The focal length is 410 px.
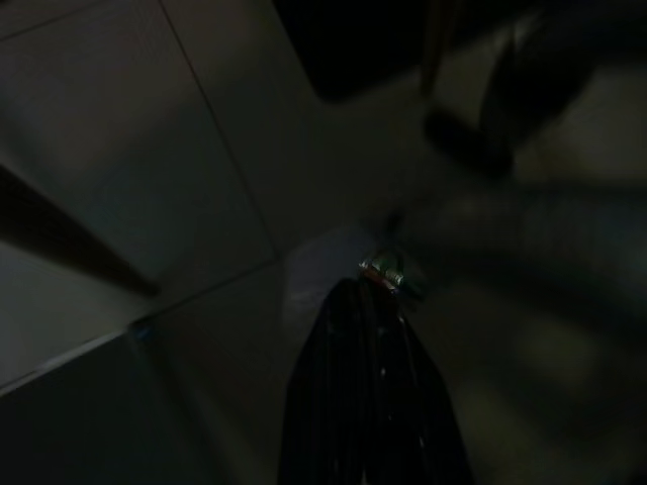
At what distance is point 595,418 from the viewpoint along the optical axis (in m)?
0.851

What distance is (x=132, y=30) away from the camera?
0.756m

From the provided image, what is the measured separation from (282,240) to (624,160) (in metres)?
0.756

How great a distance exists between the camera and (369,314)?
0.090m

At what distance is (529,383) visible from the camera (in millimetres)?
838

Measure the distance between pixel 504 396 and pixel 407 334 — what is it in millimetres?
886

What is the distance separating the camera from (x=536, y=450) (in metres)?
0.842

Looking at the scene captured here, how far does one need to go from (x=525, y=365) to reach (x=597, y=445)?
24.1 cm

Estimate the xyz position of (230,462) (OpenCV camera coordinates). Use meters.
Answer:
(-0.180, 0.425, 0.784)

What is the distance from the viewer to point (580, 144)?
33.72 inches

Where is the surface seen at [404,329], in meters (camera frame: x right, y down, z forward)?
(0.017, 0.018, 0.084)

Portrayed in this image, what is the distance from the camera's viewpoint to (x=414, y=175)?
2.729ft

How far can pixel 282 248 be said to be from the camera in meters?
0.783

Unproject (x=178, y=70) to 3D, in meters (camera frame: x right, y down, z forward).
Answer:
(-0.277, -0.335, 0.768)

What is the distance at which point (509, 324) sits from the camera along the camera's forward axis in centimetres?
82.5

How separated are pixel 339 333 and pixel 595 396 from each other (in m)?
1.001

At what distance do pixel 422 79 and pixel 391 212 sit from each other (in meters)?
0.265

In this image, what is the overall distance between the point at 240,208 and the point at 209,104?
209 mm
